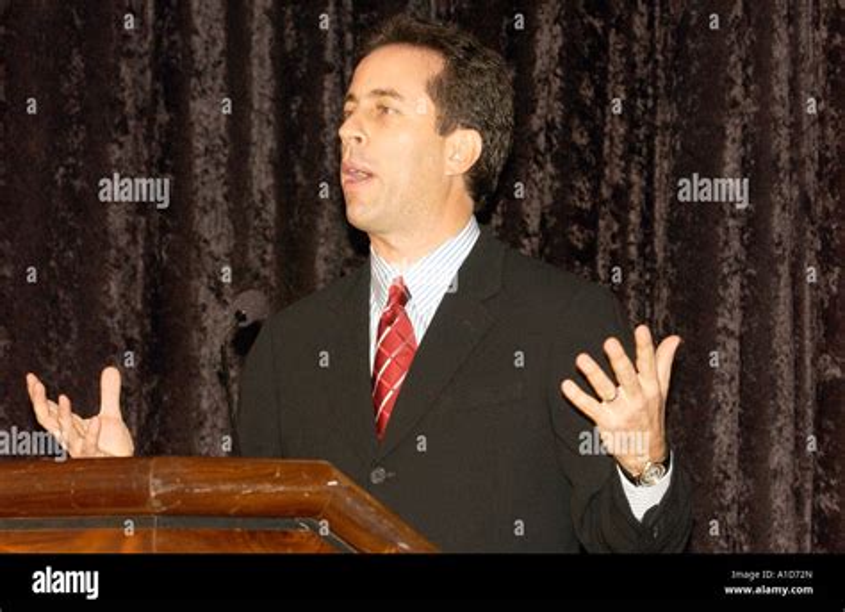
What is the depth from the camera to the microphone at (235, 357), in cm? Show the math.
Edges: (260, 289), (222, 446)
Real size across the view ≈ 27.7 cm
Size in the image = √((260 - 222)² + (446 - 289)²) = 162 px
Focal length ≈ 3050 px
Depth = focal length × real size / size in the image = 3050 × 27.7 / 162 = 521.5 cm
